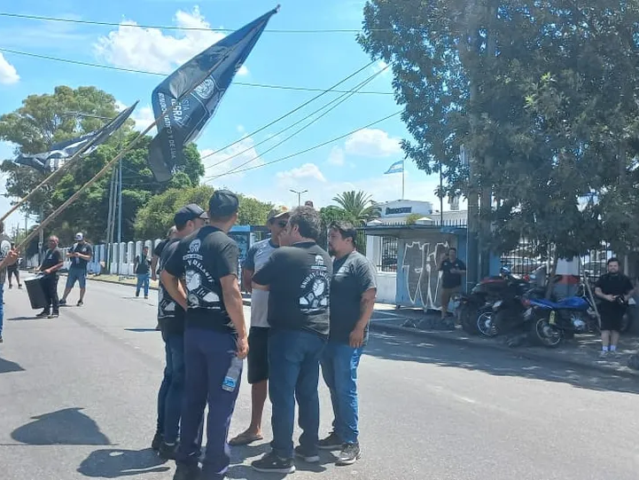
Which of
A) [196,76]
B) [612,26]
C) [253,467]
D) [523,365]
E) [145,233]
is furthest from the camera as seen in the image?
[145,233]

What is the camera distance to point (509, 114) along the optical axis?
13698 mm

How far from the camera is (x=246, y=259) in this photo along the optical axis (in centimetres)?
612

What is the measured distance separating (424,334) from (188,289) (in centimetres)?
1060

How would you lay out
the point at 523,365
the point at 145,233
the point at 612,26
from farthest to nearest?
1. the point at 145,233
2. the point at 612,26
3. the point at 523,365

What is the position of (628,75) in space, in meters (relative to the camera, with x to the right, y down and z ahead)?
(5.32, -2.82, 13.17)

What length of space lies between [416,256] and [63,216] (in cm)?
4220

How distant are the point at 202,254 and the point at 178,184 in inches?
1865

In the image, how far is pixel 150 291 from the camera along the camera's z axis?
26873 millimetres

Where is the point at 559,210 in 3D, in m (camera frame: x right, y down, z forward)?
(3.95, -0.48, 12.60)

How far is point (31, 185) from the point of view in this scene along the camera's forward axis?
176ft

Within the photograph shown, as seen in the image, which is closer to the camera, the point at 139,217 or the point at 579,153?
the point at 579,153

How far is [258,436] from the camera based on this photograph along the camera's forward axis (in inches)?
231

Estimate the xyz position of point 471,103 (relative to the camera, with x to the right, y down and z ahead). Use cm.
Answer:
(279, -250, 1401)

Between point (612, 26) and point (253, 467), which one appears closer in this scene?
point (253, 467)

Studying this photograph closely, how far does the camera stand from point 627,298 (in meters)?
11.8

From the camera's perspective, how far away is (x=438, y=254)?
17524 millimetres

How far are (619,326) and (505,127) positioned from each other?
373 cm

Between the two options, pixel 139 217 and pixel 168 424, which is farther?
pixel 139 217

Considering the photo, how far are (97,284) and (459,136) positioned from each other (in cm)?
2315

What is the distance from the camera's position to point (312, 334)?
511 centimetres

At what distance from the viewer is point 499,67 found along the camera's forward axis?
45.4 ft

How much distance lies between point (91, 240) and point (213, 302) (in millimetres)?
57961
